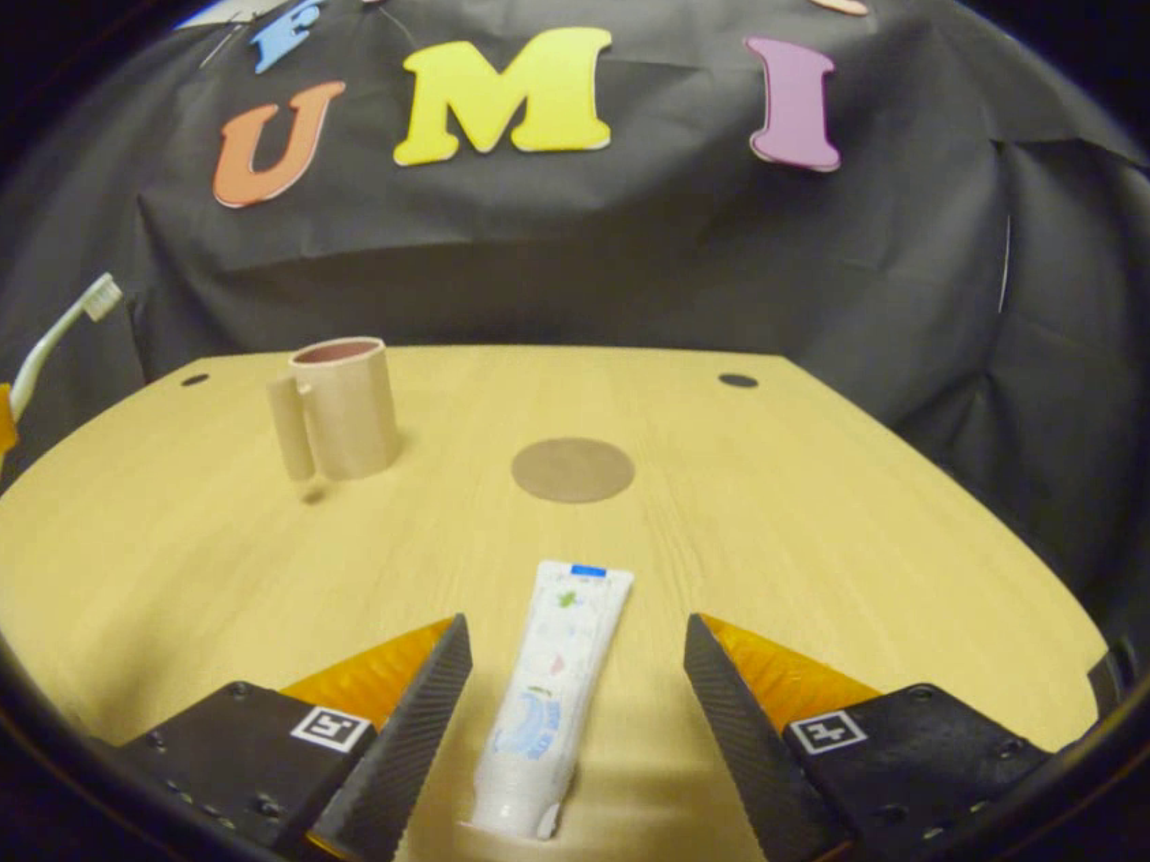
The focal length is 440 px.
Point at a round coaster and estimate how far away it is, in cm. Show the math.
Pixel: (572, 469)
Edge pixels: (510, 470), (635, 470)
Size in the image = 635 - 510 = 125 px
Real size ≈ 9.4 cm
Distance from the camera = focal length · real size / size in the image = 440 · 9.4 / 125 = 33.1 cm
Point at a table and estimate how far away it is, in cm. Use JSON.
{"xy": [801, 546], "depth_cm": 24.5}
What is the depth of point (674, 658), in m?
0.173
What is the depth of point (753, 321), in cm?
64.1
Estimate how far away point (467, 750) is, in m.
0.122
